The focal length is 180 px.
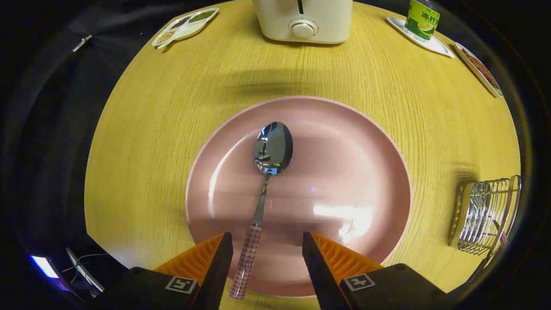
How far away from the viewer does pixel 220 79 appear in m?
0.215

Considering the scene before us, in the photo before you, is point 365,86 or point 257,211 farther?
point 365,86

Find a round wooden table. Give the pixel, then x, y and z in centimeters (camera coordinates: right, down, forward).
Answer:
[158, 127], at (-16.1, -4.8, 21.3)

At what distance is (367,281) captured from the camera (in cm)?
5.7

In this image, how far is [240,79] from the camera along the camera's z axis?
0.209m

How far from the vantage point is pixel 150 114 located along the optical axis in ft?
0.732

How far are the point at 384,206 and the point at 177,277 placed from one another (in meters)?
0.172

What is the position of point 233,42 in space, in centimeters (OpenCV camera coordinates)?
(-6.6, -21.4, 23.7)

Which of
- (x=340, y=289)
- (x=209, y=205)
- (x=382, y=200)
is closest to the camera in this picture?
(x=340, y=289)

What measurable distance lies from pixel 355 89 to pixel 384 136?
81 mm

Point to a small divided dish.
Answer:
(185, 26)

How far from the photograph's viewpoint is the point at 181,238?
17.3 centimetres

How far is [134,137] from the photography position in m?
0.219

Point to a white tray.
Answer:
[436, 45]

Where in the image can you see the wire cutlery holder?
(488, 215)

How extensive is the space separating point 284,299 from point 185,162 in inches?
8.48

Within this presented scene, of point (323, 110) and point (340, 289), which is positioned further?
point (323, 110)

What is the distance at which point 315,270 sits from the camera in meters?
0.093

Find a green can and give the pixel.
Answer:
[421,17]

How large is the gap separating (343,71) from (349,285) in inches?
9.24

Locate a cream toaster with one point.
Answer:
[299,2]

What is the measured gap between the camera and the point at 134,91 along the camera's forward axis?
25.2 cm

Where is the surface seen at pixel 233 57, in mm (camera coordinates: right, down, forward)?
(-59, -165, 224)
